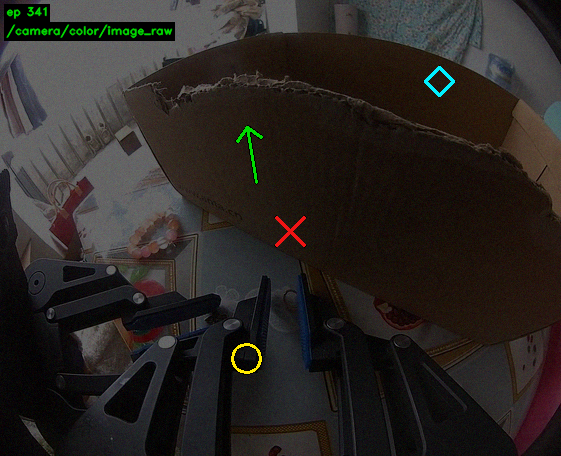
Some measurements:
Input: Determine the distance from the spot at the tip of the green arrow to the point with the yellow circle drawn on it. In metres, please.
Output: 0.078m
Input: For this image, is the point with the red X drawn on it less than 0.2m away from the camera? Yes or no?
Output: yes
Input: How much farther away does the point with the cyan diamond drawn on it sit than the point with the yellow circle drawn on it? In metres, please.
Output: 0.070m
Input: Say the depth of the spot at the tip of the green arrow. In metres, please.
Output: 0.064m
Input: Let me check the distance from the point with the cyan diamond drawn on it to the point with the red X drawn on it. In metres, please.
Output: 0.213m
